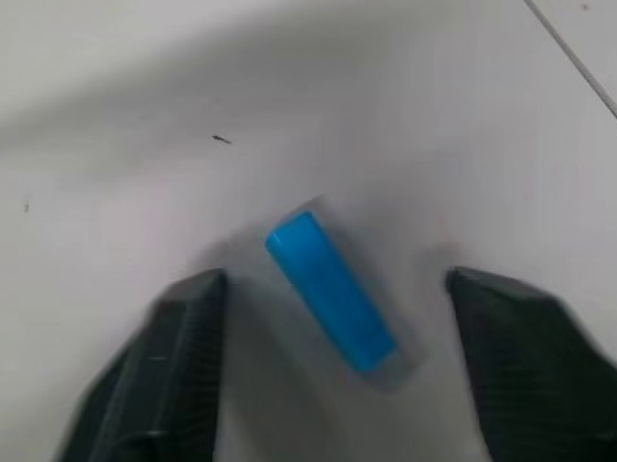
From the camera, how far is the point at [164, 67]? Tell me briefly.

About 11.9 centimetres from the camera.

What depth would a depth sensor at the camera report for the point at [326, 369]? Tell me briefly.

10.4 centimetres, roughly.

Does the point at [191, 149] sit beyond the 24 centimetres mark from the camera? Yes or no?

no

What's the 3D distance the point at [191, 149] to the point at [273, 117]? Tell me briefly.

My estimate is 2.1 centimetres.

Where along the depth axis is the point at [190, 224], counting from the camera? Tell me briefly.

Its depth is about 10.8 centimetres.

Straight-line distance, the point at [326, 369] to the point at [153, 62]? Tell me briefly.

7.9 centimetres

